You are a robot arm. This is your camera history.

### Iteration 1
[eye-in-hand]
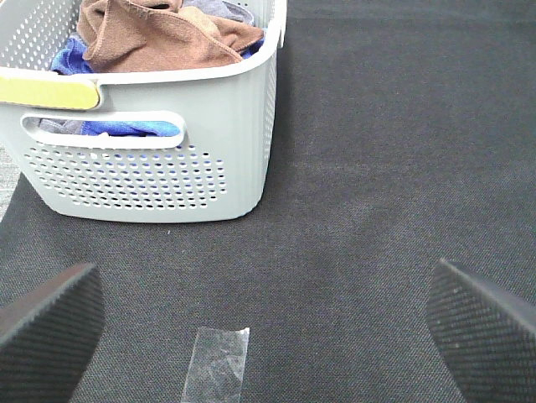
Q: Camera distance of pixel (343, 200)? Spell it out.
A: forty-five centimetres
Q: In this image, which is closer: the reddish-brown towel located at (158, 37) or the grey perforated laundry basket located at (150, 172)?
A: the grey perforated laundry basket
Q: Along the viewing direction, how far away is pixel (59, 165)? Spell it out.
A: thirty-five centimetres
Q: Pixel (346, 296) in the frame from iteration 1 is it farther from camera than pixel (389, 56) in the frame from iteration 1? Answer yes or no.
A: no

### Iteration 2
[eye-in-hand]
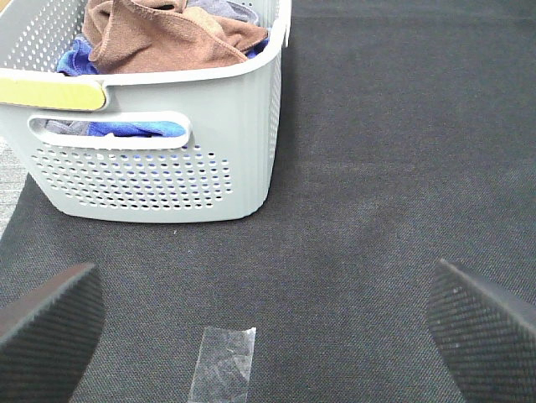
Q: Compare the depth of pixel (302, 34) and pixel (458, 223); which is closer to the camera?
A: pixel (458, 223)

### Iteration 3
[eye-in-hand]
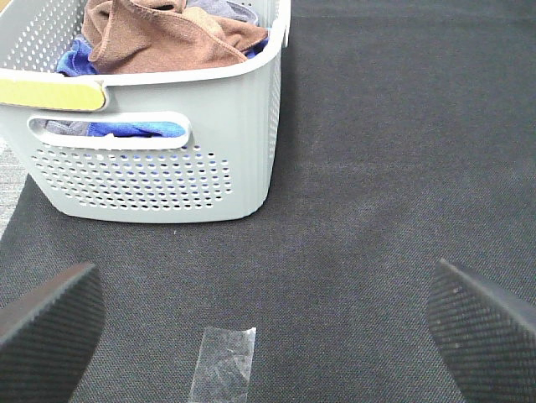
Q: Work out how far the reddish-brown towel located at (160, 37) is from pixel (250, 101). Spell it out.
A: twenty-one centimetres
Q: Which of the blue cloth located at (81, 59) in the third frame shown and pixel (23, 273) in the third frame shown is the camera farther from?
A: the blue cloth located at (81, 59) in the third frame shown
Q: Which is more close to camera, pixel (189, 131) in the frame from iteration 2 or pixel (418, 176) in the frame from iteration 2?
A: pixel (189, 131) in the frame from iteration 2

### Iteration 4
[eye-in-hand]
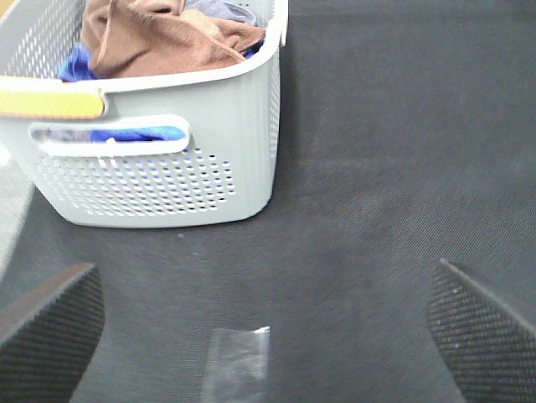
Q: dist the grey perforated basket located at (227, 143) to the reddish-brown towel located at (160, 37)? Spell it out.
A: twenty centimetres
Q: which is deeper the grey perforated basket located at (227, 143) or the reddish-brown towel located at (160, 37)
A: the reddish-brown towel
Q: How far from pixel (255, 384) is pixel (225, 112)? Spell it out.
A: twenty-one centimetres
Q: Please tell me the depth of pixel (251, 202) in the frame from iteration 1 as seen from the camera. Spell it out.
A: forty-two centimetres
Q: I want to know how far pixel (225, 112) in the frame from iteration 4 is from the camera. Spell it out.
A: thirty-one centimetres
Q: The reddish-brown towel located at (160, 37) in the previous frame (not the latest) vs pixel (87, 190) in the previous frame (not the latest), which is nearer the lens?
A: pixel (87, 190) in the previous frame (not the latest)
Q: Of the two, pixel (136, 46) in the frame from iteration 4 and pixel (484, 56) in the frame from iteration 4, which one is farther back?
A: pixel (484, 56) in the frame from iteration 4
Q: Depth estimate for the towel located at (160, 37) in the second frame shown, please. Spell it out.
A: forty-six centimetres
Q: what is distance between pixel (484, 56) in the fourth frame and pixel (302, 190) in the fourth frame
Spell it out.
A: thirty-five centimetres
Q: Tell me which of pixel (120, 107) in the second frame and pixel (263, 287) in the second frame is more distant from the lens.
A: pixel (263, 287) in the second frame
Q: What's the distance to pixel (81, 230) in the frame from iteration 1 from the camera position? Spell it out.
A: forty-two centimetres
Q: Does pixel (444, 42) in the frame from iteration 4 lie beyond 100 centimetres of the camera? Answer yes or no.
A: no
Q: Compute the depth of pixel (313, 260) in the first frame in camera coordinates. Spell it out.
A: forty centimetres
